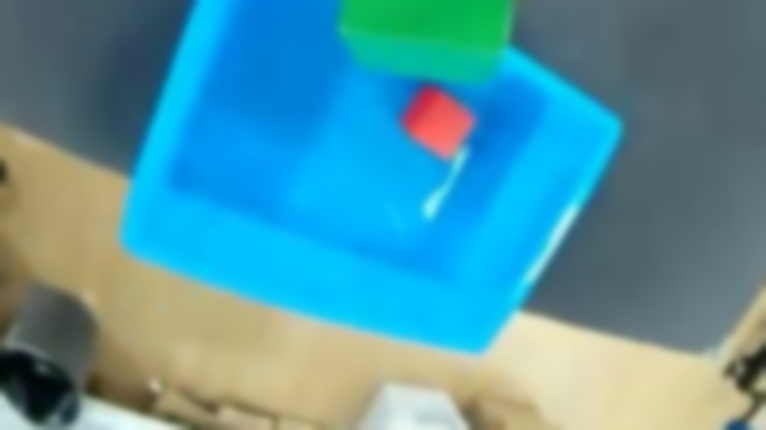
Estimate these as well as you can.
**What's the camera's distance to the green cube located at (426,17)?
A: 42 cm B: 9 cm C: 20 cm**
B

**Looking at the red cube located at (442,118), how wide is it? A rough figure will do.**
4 cm

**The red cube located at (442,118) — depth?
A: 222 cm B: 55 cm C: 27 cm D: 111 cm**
C

